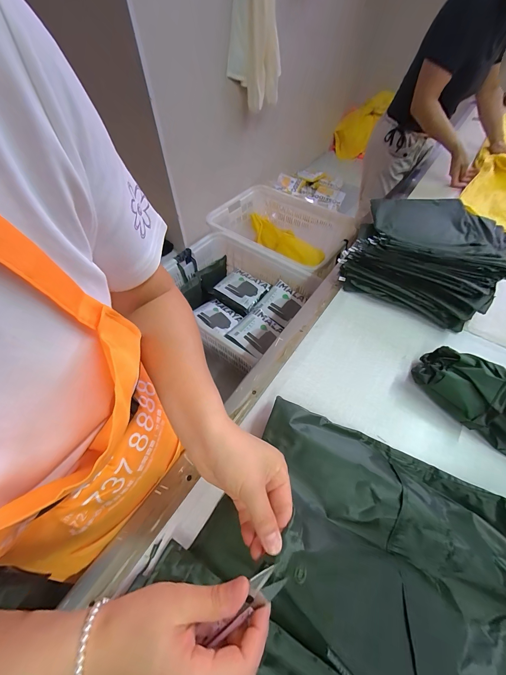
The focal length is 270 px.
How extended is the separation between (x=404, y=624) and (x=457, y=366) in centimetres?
37.3

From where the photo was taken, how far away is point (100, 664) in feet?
0.573

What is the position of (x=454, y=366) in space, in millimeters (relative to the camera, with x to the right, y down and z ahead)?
(357, 52, 472)

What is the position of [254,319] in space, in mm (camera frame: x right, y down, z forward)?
(8, -86, 1276)

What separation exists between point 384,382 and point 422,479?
0.568 ft

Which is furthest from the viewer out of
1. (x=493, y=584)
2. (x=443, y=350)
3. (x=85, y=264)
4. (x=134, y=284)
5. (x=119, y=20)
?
(x=119, y=20)

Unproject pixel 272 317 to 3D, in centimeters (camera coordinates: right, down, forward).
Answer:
(9.7, -9.7, 129.4)

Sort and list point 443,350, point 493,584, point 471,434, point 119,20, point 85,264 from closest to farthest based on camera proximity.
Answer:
point 85,264 < point 493,584 < point 471,434 < point 443,350 < point 119,20

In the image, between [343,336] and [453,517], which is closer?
[453,517]

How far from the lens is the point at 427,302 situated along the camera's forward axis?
0.605 metres

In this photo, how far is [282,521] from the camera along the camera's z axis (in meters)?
0.237

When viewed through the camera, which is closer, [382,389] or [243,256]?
[382,389]

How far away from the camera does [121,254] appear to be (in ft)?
0.816

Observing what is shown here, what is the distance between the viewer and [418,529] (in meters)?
0.353

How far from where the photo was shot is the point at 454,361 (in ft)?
1.553

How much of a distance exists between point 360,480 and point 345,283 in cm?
45.7

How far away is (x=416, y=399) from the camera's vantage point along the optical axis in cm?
50.9

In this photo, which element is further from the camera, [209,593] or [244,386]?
[244,386]

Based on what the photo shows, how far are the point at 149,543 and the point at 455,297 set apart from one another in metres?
0.725

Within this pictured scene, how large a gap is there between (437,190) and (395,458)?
3.519ft

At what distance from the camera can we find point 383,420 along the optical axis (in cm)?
48.5

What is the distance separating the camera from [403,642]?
10.25 inches

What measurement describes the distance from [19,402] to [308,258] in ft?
5.332
